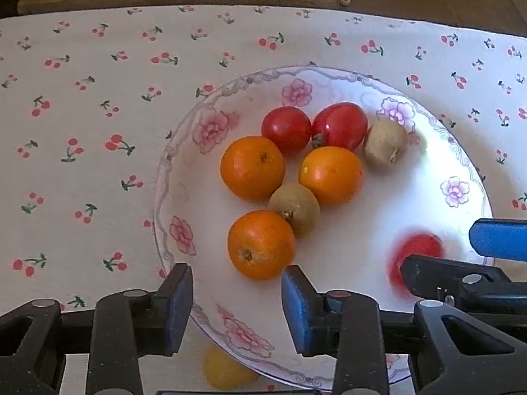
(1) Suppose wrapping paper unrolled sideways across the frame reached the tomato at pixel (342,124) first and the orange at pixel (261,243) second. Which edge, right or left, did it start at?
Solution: Right
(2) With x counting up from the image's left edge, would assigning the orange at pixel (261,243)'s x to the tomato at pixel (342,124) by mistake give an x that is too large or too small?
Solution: Too small
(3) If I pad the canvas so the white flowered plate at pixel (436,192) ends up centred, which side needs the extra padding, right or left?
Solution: Right
